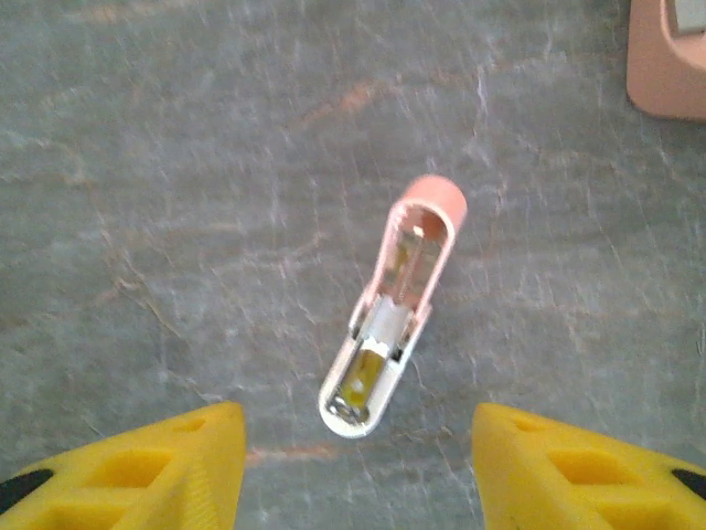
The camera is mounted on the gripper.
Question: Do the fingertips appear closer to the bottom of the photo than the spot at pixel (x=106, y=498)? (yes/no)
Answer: No.

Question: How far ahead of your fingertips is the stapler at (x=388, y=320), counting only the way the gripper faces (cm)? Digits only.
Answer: 7.7

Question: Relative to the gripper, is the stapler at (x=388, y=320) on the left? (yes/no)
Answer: No.

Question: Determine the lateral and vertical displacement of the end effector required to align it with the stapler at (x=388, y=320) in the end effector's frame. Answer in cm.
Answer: right by 1.2; down by 2.5

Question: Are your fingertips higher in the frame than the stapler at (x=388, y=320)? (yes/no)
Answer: No.

